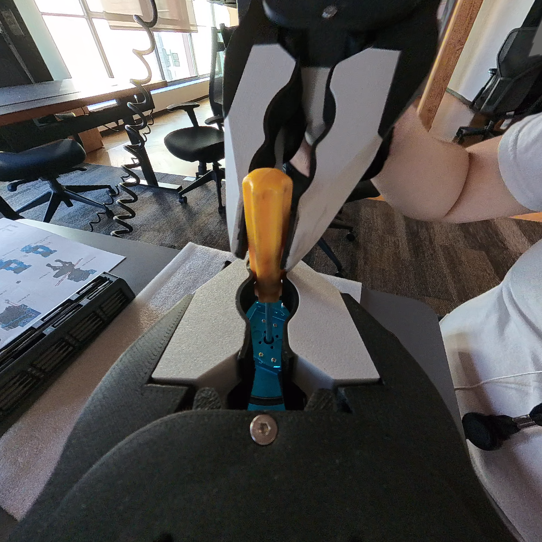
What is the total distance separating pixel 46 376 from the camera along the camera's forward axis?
0.753 ft

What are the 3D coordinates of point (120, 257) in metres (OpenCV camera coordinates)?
(-0.243, -0.023, 0.367)

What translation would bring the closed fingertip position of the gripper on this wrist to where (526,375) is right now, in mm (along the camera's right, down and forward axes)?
(238, 112, 59)

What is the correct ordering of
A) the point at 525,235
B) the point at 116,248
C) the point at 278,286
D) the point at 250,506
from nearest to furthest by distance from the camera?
the point at 250,506 < the point at 278,286 < the point at 116,248 < the point at 525,235

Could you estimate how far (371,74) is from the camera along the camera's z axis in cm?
9.4

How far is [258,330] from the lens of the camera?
0.598 feet

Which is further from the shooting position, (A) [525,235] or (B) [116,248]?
(A) [525,235]

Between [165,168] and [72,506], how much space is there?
284.1cm

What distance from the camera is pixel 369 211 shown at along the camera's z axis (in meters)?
1.77

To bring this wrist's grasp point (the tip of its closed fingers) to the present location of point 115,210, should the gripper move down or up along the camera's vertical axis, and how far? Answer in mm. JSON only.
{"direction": "up", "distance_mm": 467}

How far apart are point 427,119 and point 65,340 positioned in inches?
148.72

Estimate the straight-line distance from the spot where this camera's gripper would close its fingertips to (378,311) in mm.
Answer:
200

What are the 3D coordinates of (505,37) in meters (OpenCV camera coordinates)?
(3.473, -3.469, 3.373)

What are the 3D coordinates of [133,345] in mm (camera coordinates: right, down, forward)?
(-44, 24, 74)

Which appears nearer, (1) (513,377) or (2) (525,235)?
(1) (513,377)

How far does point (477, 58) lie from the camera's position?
3.83 m

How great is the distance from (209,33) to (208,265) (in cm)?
706.7

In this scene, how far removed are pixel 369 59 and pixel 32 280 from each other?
0.46m

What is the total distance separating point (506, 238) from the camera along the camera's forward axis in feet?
4.98

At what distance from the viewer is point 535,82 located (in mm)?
2513

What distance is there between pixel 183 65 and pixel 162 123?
2.04 m

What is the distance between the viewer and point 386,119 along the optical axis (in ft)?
0.29

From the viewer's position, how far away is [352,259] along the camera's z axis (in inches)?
54.85

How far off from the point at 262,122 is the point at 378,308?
0.26 m

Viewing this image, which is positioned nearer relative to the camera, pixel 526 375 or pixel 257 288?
pixel 257 288

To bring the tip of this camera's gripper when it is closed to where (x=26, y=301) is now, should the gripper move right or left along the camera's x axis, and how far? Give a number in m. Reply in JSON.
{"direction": "left", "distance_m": 0.322}

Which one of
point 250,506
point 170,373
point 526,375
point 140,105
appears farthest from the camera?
point 140,105
